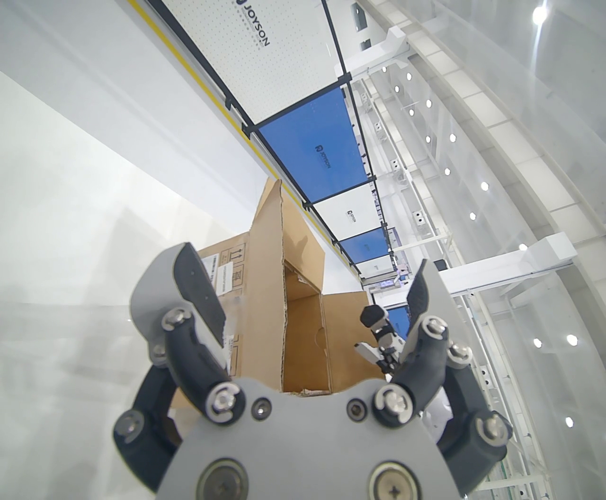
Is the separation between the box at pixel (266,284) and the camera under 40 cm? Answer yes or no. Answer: yes
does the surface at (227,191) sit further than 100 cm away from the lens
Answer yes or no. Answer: yes
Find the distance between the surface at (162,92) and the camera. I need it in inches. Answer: around 54.9 in
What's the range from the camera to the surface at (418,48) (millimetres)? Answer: around 5406 mm
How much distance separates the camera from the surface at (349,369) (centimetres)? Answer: around 49.3 cm
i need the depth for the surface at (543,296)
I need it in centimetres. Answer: around 476.6 cm
